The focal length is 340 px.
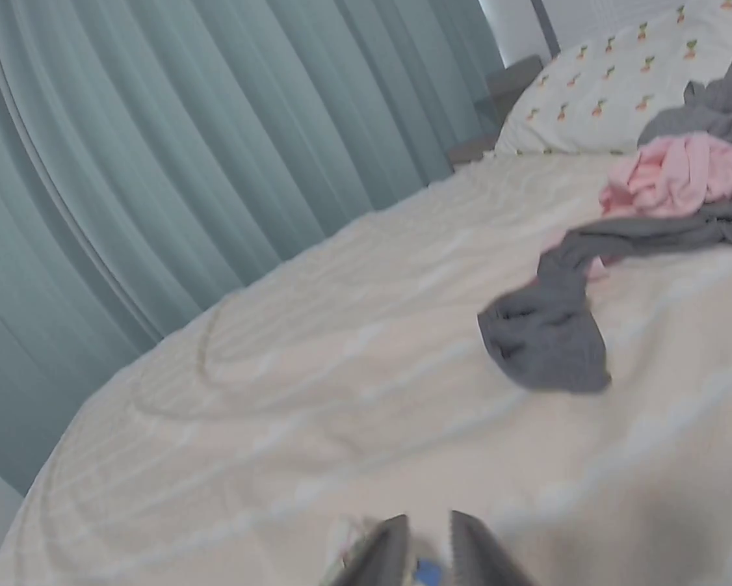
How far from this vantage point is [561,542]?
0.10 metres

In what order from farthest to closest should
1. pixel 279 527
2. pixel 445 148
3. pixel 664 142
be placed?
pixel 445 148 > pixel 664 142 > pixel 279 527

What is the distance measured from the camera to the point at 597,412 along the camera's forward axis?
0.15m

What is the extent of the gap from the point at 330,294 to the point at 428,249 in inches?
6.39

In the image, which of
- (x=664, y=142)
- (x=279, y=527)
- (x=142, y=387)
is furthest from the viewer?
(x=142, y=387)

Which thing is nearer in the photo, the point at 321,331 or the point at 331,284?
the point at 321,331

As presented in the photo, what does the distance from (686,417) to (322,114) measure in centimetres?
125.9

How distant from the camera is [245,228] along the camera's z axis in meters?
1.20

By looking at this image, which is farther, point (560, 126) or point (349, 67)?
point (349, 67)

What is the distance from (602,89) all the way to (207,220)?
120.6 cm

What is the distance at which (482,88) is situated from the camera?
1218 millimetres

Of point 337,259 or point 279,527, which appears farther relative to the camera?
point 337,259

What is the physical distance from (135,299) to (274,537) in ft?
4.31

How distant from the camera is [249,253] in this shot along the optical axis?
1.23 m

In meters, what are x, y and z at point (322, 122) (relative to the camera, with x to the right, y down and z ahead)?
(-0.161, -0.592, 1.137)

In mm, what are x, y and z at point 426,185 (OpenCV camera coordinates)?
(228, -430, 1305)

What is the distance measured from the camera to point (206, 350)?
63.6 centimetres

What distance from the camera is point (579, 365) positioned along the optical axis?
0.17m

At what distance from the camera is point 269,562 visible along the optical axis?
16.9 centimetres

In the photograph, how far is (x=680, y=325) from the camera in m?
0.16

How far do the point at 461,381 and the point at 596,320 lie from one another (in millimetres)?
110

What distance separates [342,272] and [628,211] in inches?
17.76

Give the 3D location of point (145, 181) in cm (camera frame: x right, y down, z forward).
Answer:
(-77.8, -40.6, 108.7)
